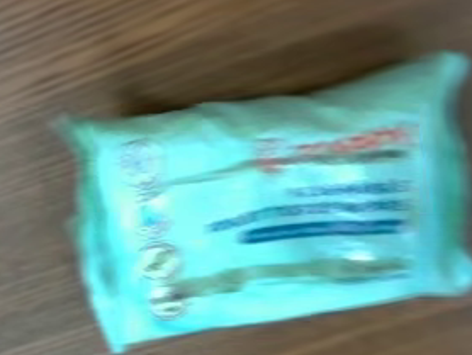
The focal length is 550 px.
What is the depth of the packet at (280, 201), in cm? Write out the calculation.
True span: about 6.8 cm
Opposite edges: (263, 99), (299, 315)
Span in pixels = sqrt((299 - 263)^2 + (315 - 99)^2) = 219 px
Distance from the camera = focal length * true span / span in pixels = 550 * 6.8 / 219 = 17.1 cm
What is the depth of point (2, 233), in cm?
20.2
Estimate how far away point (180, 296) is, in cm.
17.3
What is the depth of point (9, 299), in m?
0.208
